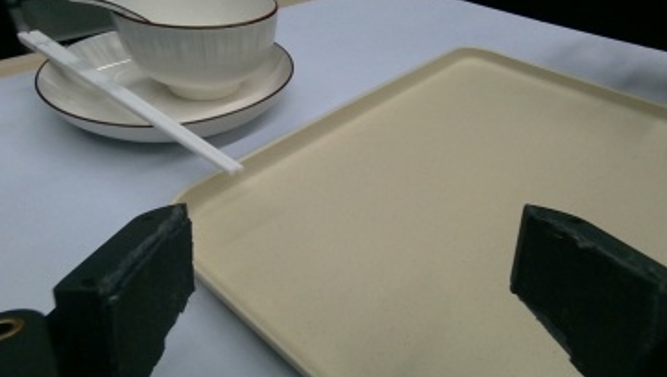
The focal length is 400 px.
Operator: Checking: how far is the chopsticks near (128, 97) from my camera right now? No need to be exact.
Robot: 24 cm
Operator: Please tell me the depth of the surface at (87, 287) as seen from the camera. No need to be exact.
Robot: 6 cm
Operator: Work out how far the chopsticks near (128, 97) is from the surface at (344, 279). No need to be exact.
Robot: 17 cm
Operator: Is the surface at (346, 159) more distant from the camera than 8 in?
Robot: yes
